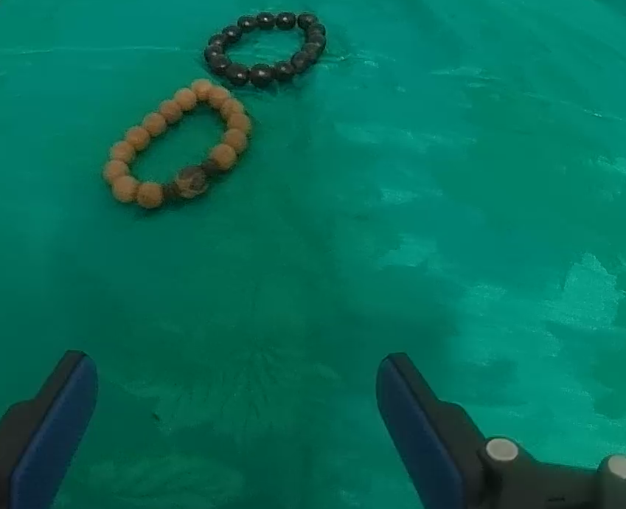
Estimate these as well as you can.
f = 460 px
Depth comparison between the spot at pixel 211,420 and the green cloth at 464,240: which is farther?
The green cloth at 464,240.

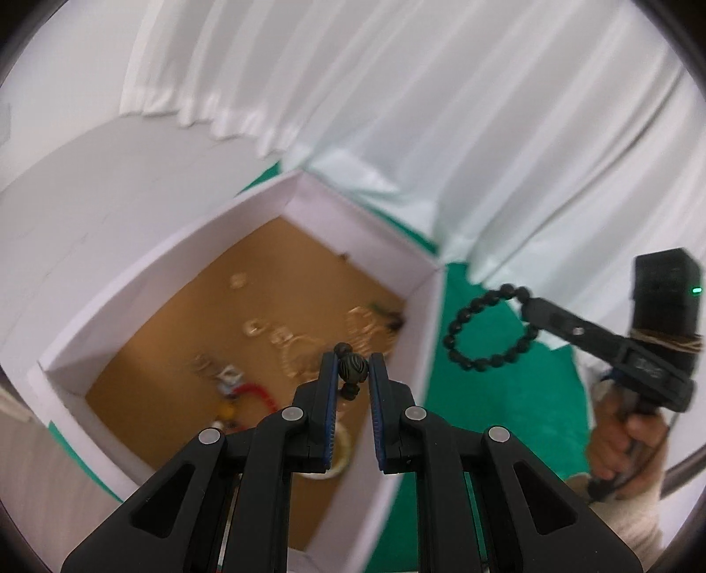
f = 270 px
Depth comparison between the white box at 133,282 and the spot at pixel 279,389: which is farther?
The spot at pixel 279,389.

